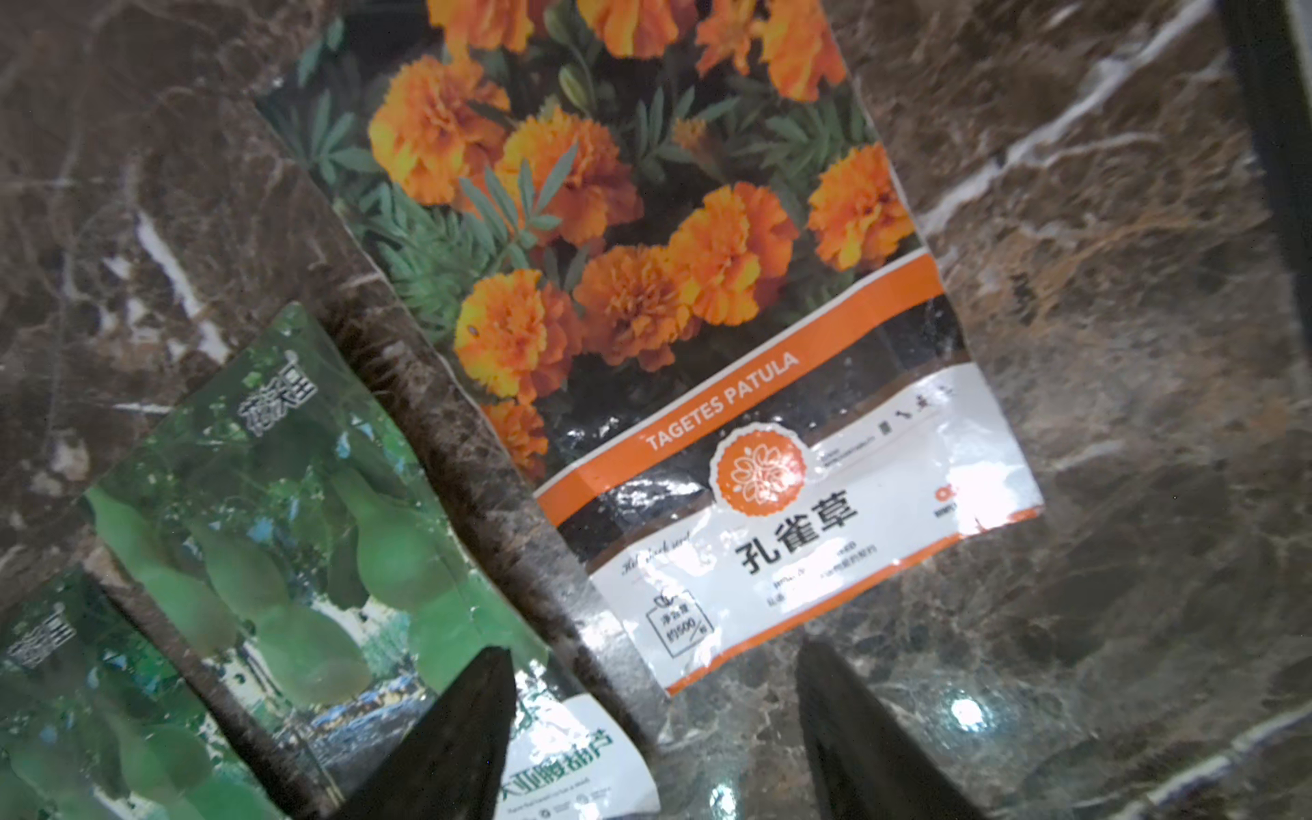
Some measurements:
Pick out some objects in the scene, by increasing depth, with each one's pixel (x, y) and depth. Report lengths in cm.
- orange flower seed packet: [670, 252]; 11.1 cm
- green gourd seed packet: [279, 517]; 13.5 cm

